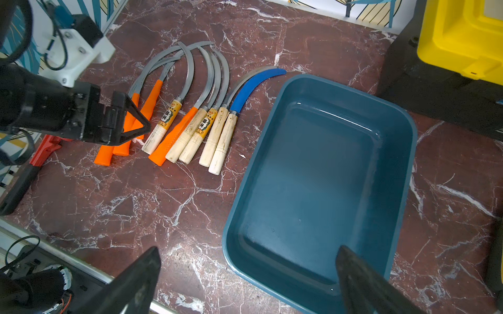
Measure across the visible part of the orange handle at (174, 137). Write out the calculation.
Actual size ≈ 14.3 cm
Edge pixels: (154, 162), (198, 109)
Size in the image = sqrt((198 - 154)^2 + (162 - 109)^2) = 69 px
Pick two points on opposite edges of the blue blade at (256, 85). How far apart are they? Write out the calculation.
Actual size ≈ 14.6 cm
Edge pixels: (230, 107), (277, 68)
Size in the image = sqrt((277 - 230)^2 + (107 - 68)^2) = 61 px
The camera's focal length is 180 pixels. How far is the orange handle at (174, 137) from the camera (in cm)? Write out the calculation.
Depth = focal length * actual size / size in the image = 180 * 14.3 / 69 = 37.3 cm
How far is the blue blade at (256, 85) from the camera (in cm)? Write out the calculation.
Depth = focal length * actual size / size in the image = 180 * 14.6 / 61 = 43.1 cm
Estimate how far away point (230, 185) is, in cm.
37.0
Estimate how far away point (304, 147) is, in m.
0.377
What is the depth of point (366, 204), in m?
0.341
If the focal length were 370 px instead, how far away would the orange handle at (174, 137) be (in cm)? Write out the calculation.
Depth = focal length * actual size / size in the image = 370 * 14.3 / 69 = 76.7 cm
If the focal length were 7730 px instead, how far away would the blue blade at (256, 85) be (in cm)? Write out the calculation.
Depth = focal length * actual size / size in the image = 7730 * 14.6 / 61 = 1850.1 cm
